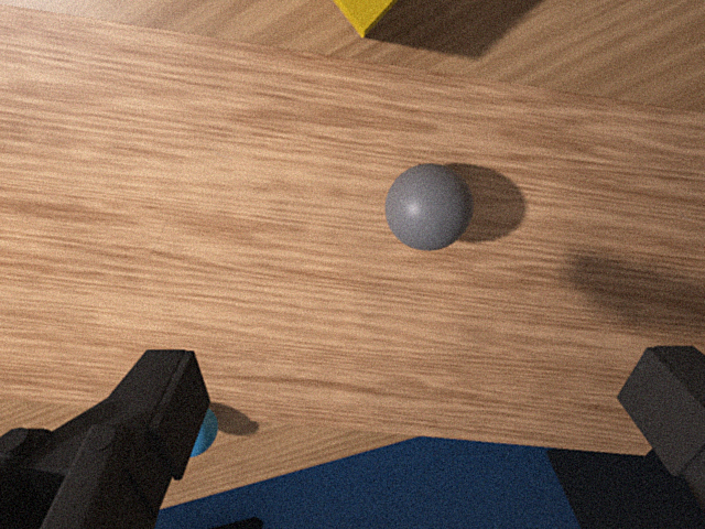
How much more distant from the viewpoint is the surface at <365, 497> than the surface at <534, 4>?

Approx. 144.0 cm

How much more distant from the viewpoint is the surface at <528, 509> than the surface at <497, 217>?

Approx. 143.4 cm

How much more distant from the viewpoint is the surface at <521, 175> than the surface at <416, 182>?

Approx. 3.3 cm

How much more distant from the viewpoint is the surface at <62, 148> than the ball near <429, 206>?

Approx. 3.0 cm

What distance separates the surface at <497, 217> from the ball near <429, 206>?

Approx. 7.3 cm

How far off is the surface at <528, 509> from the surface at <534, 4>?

Approx. 205.3 cm

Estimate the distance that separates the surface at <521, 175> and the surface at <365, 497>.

Approx. 176.4 cm

